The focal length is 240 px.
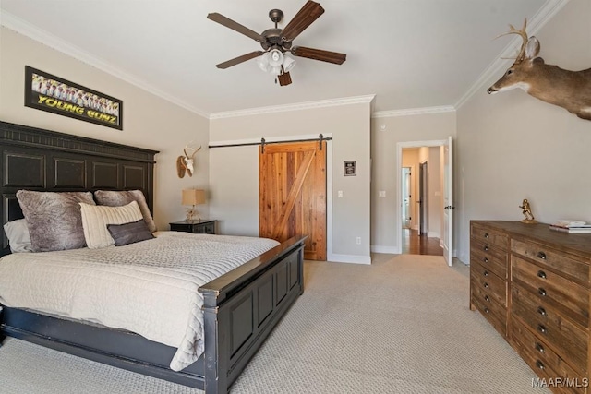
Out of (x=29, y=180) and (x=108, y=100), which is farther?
(x=108, y=100)

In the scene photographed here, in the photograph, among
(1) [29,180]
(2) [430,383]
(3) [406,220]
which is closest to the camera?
(2) [430,383]

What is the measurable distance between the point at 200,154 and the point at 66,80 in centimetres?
213

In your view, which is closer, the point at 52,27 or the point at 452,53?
the point at 52,27

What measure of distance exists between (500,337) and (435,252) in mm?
2998

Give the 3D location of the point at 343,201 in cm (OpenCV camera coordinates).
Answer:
(82, 8, 409)

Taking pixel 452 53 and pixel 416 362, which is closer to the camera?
pixel 416 362

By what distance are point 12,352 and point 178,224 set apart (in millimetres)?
2012

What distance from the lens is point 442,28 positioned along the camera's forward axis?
225 centimetres

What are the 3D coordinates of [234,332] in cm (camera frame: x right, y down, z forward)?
(-37, 83, 148)

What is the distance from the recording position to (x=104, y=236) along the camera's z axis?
2225 millimetres

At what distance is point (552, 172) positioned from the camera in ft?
6.63

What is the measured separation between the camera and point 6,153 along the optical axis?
2045 mm

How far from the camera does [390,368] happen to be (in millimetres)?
1622

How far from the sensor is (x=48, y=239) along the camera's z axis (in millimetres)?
2012

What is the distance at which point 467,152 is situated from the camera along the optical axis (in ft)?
12.6

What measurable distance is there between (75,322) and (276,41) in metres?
2.52

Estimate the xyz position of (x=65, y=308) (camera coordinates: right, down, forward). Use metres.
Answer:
(-1.48, 0.72, 1.56)

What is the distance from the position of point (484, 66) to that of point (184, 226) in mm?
4476

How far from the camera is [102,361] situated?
1.56 m

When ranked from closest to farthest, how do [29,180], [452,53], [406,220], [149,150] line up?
[29,180] → [452,53] → [149,150] → [406,220]

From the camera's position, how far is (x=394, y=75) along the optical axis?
316cm

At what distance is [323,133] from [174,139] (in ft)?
8.00
